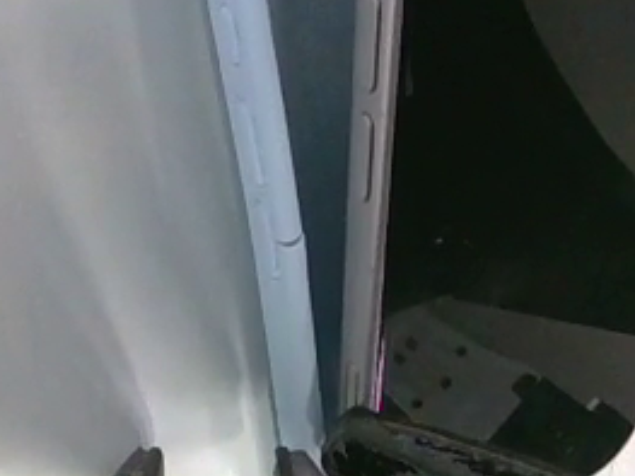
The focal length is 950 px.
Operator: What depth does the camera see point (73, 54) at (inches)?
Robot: 4.6 inches.
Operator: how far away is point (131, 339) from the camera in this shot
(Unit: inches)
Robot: 5.4 inches.
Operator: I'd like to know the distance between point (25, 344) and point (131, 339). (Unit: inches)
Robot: 0.6 inches.
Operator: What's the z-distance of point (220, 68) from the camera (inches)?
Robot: 5.0 inches.
